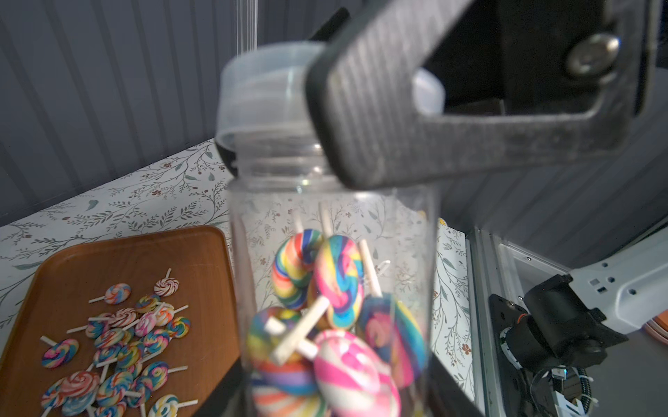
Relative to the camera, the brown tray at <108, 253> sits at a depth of 34.3 centimetres.
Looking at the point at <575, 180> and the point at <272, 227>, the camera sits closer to the point at <272, 227>.
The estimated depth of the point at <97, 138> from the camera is 41.3 centimetres.
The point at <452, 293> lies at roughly 44.7 centimetres from the camera.
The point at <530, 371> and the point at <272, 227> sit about 48.0 centimetres from each other.
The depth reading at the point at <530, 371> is 35.0 centimetres.
